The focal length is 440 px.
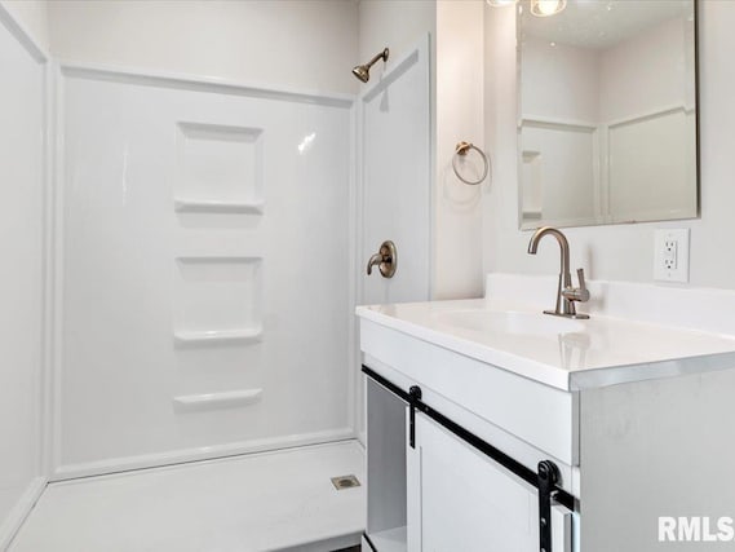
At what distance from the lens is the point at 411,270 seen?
1601 mm

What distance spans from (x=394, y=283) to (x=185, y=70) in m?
1.25

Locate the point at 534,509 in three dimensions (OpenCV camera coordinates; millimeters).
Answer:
(233, 329, 628)

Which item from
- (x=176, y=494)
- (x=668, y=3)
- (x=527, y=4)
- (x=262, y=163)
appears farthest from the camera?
(x=262, y=163)

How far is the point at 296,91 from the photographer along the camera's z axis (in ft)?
6.48

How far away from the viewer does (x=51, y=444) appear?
1.66 meters

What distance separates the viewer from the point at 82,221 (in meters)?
1.69

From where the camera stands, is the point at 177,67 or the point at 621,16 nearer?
the point at 621,16

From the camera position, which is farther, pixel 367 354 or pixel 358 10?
pixel 358 10

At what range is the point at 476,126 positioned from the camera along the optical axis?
4.90 feet

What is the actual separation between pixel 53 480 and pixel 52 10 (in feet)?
5.94

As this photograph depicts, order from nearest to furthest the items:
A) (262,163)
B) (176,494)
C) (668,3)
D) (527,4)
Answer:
(668,3)
(527,4)
(176,494)
(262,163)

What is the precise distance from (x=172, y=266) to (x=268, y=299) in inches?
16.7

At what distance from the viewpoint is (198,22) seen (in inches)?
72.3

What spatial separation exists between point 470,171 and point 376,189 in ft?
1.70

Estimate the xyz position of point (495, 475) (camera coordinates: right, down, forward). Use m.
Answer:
(0.20, 0.32, 0.71)

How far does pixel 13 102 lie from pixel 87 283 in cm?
68

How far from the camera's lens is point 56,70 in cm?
164

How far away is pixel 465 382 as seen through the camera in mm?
779

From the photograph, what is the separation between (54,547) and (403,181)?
5.38ft

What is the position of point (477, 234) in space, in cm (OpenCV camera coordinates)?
(37, -14, 151)

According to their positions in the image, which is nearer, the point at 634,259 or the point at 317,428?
the point at 634,259

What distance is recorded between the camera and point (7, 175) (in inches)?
52.2
